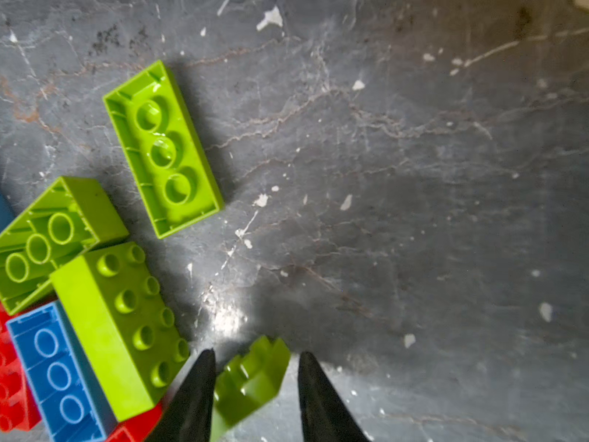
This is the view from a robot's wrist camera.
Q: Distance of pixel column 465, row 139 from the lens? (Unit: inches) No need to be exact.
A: 4 inches.
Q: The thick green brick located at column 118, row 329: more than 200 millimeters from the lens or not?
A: No.
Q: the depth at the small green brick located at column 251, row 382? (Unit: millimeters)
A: 92 millimeters.
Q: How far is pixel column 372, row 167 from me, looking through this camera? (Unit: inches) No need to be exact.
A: 4 inches.
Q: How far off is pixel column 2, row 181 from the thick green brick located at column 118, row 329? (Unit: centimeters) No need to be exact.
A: 12 centimeters.
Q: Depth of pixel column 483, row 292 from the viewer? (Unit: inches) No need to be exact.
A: 4 inches.
